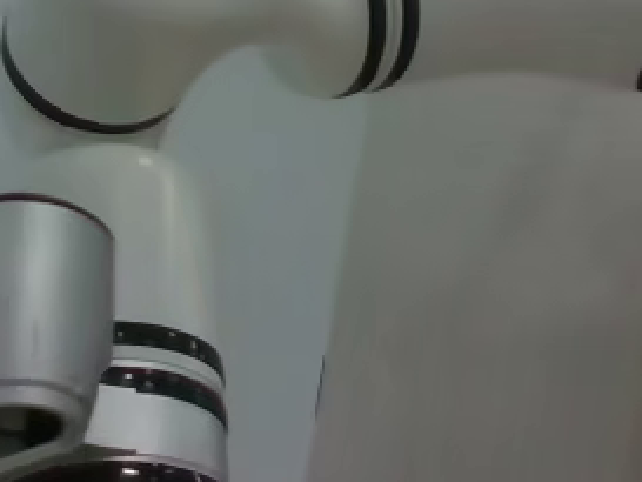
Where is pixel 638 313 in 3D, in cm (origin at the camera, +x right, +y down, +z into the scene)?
(37.6, 8.5, 179.3)

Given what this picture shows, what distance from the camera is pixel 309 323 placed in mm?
963

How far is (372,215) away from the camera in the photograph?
1.747m

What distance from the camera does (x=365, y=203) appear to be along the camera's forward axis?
5.727ft

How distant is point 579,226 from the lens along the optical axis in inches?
70.03

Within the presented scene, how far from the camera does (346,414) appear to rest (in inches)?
69.14

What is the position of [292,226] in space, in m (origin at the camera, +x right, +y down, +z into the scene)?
(-0.019, -0.009, 0.961)

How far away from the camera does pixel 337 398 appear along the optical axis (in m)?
1.754

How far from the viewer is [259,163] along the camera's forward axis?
37.65 inches

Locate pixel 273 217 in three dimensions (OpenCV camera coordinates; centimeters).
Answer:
(-3.1, -1.6, 95.9)

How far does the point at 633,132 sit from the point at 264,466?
96.5 cm

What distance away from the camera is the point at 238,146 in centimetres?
95.4

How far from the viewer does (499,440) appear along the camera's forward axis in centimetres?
178.0
